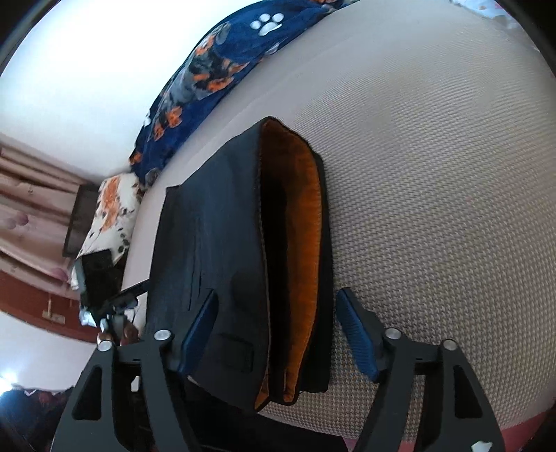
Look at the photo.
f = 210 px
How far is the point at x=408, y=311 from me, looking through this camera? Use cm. 8.8cm.
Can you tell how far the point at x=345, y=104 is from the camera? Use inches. 6.2in.
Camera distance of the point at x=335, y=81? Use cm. 17.5cm.
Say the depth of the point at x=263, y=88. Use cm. 29.3cm.
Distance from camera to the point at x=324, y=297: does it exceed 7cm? Yep.
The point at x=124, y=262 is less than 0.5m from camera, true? Nope.
